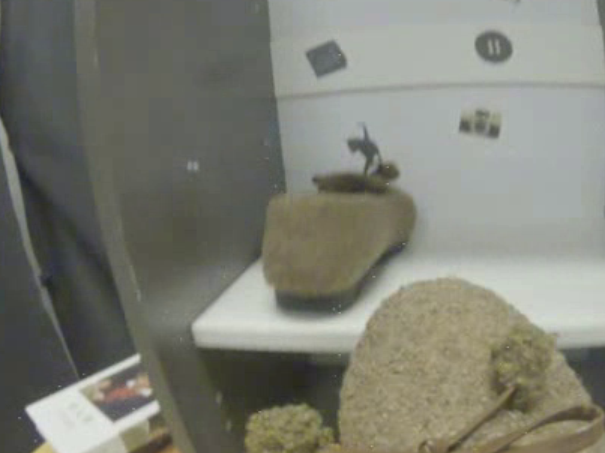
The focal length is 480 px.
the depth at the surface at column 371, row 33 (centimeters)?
48.3 cm.
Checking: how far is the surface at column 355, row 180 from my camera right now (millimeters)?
393 mm.
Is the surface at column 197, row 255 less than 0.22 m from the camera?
No.
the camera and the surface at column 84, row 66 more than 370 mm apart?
No.
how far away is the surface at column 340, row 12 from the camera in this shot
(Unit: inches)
19.1 in.
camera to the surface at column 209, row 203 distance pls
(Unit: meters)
0.357 m.
